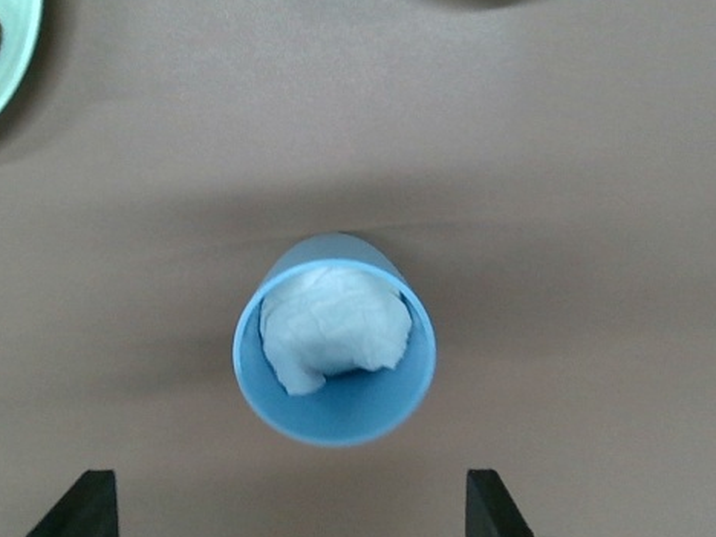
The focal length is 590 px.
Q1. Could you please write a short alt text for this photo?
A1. A blue cup holding a crumpled white wad stands on a plain greyish-brown surface, seen from above.

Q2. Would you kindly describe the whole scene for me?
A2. The view looks down on a smooth greyish-brown surface with a blue cup near the middle, and a crumpled white material sits inside the cup. Two dark gripper fingers show at the bottom edge, and part of a pale green rounded object is visible in the top left corner.

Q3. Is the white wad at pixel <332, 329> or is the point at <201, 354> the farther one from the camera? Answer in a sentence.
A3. The point at <201, 354> lies farther out.

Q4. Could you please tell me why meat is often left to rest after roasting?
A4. Resting lets the juices settle back through the meat, so less runs out when it's carved.

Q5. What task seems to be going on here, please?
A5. The gripper seems to be positioned over the cup, perhaps to pick it up or take out what's inside, though the photo alone doesn't confirm which.

